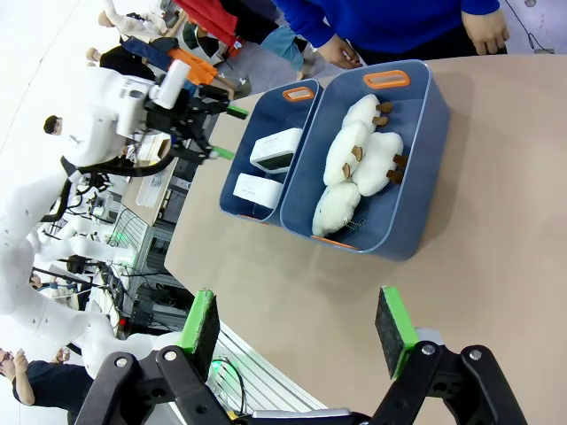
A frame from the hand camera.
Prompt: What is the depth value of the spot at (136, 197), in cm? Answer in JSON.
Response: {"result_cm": 210.2}

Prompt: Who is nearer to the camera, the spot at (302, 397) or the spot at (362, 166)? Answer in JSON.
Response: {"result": "spot at (362, 166)"}

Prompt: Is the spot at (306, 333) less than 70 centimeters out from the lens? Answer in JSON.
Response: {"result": true}

